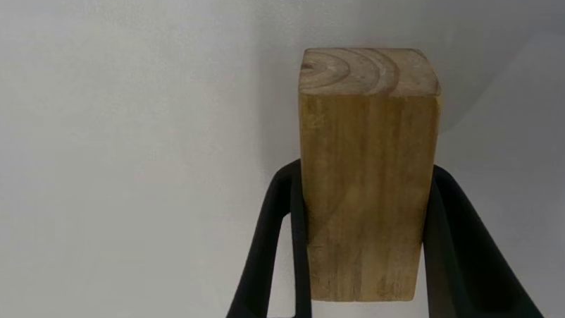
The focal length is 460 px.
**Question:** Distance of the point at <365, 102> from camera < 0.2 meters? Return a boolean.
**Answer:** True

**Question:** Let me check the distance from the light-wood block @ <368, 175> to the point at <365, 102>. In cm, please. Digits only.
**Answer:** 1.7

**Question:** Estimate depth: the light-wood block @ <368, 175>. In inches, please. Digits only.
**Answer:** 4.0

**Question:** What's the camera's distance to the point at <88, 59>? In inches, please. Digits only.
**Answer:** 5.6

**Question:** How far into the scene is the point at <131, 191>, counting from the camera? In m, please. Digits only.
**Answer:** 0.162

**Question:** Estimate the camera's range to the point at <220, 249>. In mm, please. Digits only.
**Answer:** 166

